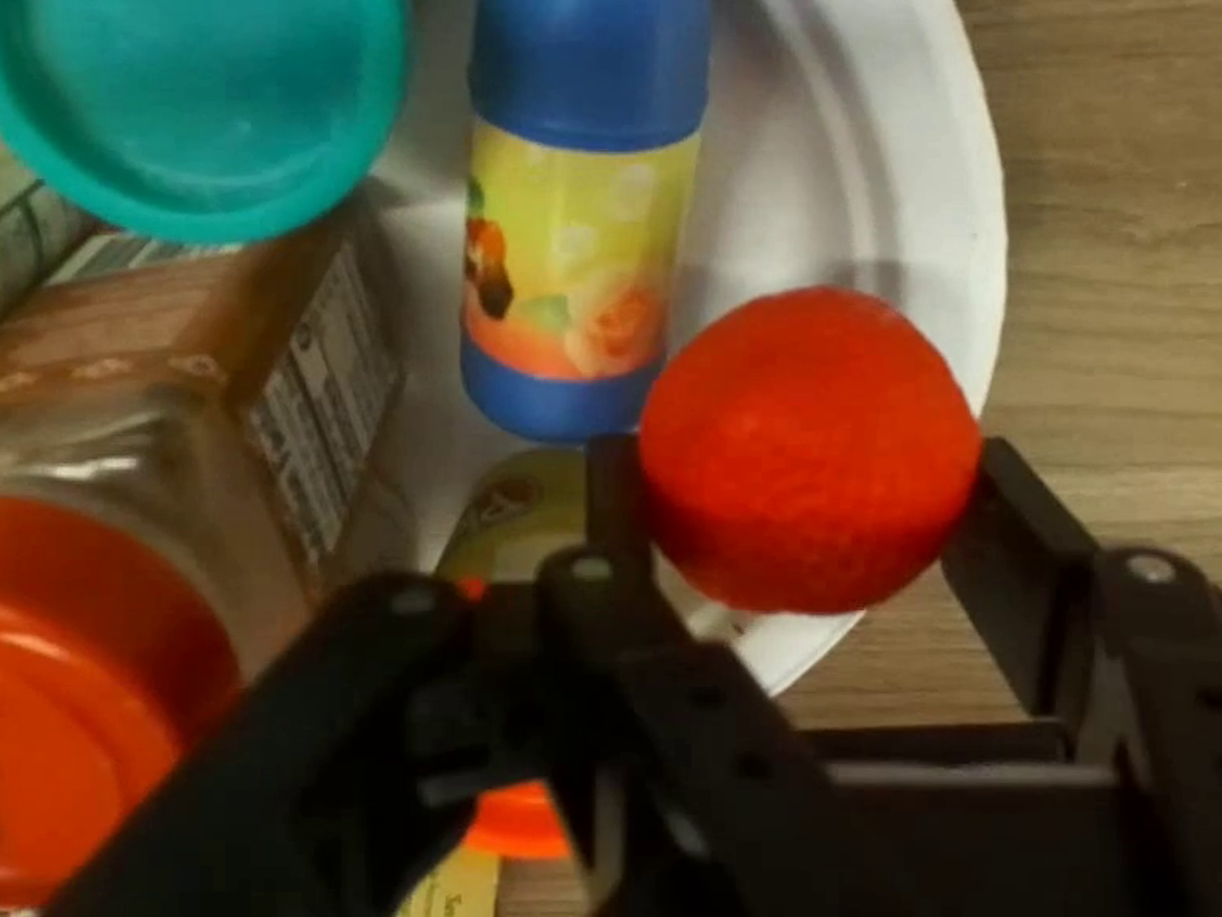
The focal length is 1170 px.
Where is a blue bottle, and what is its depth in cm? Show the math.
Location: (593, 31)
Edges: (471, 98), (705, 110)
Apparent size = sqrt((705 - 471)**2 + (110 - 98)**2) = 234 px
Real size ~ 3.1 cm
Depth = focal length * real size / apparent size = 1170 * 3.1 / 234 = 15.5 cm
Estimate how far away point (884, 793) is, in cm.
9.5
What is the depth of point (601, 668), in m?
0.10
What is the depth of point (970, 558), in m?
0.16
